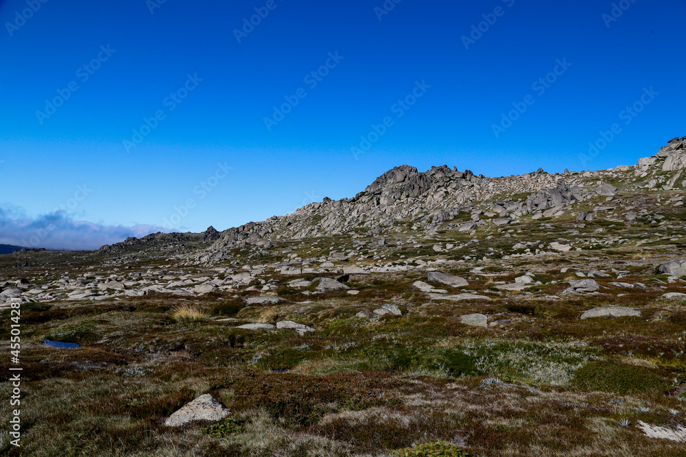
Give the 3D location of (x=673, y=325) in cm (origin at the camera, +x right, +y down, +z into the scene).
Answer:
(2244, 660, 2070)

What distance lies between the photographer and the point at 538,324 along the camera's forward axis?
25031mm

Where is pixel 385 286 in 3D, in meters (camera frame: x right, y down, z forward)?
(8.15, 11.14, 59.03)

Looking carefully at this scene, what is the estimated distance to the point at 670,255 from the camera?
67.8 meters

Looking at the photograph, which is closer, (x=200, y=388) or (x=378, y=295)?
(x=200, y=388)

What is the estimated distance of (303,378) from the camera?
48.6ft

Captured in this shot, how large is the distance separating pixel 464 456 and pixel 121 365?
18.5 meters

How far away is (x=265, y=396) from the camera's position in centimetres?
1180

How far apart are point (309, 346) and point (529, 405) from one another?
52.2ft

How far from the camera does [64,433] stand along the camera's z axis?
341 inches

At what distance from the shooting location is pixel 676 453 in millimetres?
6895

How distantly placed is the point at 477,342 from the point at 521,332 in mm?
4468

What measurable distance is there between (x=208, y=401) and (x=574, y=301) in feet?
123

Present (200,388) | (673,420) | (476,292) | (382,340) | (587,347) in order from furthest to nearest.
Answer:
1. (476,292)
2. (382,340)
3. (587,347)
4. (200,388)
5. (673,420)

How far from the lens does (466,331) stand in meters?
24.5

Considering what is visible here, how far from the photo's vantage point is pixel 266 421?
10117mm

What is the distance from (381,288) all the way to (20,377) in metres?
46.5

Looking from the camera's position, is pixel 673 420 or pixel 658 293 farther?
pixel 658 293

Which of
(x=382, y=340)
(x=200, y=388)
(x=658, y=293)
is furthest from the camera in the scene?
(x=658, y=293)

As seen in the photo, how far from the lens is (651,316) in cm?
2359

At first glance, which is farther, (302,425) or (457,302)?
(457,302)

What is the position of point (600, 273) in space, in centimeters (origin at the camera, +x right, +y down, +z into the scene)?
(4396, 773, 5212)

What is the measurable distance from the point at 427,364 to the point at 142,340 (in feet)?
79.6
